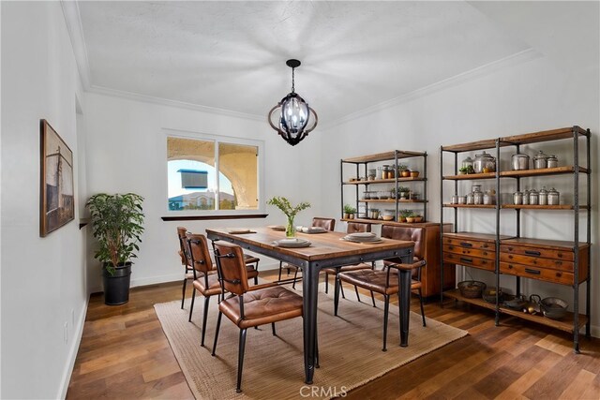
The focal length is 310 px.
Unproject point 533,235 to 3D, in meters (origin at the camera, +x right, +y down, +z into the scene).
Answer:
(2.39, 0.36, 3.19)

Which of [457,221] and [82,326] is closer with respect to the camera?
[82,326]

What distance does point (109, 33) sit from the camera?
276cm

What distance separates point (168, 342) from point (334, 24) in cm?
307

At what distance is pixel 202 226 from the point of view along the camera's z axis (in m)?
4.97

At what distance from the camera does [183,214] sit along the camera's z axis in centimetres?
481

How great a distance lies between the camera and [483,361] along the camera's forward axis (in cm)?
237

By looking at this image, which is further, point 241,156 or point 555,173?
point 241,156

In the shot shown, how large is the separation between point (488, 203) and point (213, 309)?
3230 mm

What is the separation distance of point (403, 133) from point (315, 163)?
2.04 meters

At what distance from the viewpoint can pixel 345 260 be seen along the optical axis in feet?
7.37

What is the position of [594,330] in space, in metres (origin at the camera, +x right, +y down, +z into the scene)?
(2.61, 1.15, 2.76)

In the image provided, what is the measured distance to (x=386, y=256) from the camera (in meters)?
2.46

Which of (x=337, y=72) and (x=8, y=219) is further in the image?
(x=337, y=72)

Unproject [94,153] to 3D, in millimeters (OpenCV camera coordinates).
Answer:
(-2700, -615, 4102)

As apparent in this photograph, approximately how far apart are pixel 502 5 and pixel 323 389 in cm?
268

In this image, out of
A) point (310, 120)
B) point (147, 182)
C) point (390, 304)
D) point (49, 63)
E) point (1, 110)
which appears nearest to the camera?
point (1, 110)

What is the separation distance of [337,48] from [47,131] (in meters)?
2.46

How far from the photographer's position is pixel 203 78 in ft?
12.5

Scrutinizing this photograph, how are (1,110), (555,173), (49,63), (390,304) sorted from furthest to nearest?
(390,304) > (555,173) > (49,63) > (1,110)

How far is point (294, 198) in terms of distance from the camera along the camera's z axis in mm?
5938

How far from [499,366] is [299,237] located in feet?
6.10

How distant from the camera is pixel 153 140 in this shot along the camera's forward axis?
180 inches
